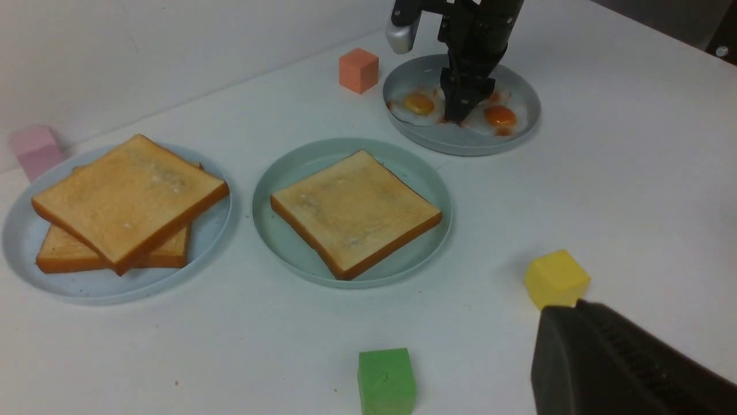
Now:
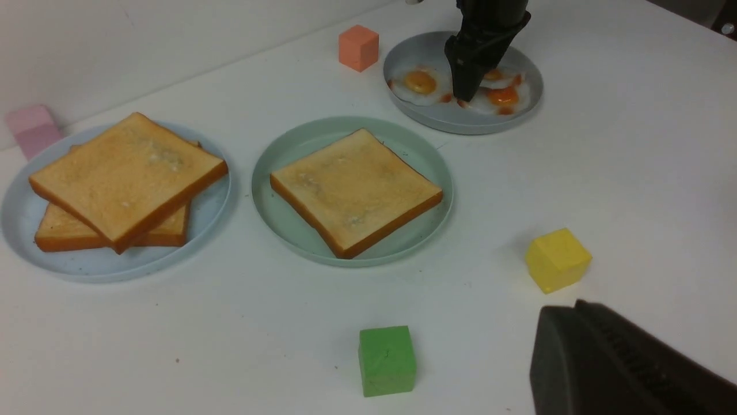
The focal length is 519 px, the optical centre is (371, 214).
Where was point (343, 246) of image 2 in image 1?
[343, 268]
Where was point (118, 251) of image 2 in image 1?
[119, 273]
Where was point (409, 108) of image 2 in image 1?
[408, 130]
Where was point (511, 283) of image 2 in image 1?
[510, 305]
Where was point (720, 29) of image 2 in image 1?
[714, 51]
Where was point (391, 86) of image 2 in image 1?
[391, 108]
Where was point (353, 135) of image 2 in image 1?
[353, 157]
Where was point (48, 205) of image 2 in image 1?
[50, 226]
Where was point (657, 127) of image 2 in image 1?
[653, 149]
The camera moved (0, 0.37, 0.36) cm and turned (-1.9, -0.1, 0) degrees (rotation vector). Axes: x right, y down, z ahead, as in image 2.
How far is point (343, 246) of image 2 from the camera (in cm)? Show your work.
In image 1: (343, 268)
Lens distortion: small
Without the rotation = (343, 268) rotated by (1.9, 0.1, 0) degrees = (344, 251)
Shift in y = 251 - 246 = 5 px, too small to triangulate
Estimated depth ≈ 42.1 cm
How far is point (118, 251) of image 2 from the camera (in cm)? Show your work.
In image 1: (119, 273)
Lens distortion: small
Without the rotation = (119, 273) rotated by (1.9, 0.1, 0) degrees = (121, 256)
Shift in y = 256 - 251 = 5 px, too small to triangulate
Estimated depth ≈ 39.8 cm
